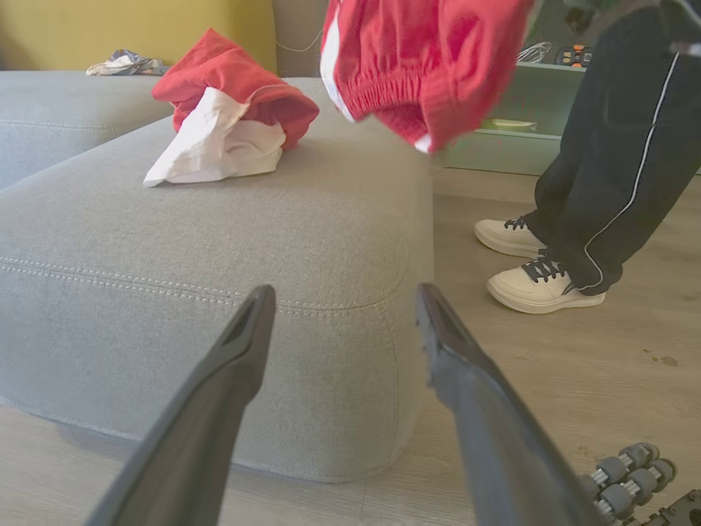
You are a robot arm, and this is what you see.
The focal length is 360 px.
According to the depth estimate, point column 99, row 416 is 41 centimeters from the camera.
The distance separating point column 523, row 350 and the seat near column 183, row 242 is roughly 67 centimeters.
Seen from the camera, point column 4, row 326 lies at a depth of 35 centimeters.
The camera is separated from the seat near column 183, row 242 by 34 centimeters.
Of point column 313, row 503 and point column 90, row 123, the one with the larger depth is point column 90, row 123.
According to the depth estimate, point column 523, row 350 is 72 centimeters from the camera.
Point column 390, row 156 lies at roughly 52 centimeters from the camera.
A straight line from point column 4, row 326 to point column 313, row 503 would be 42 centimeters long.
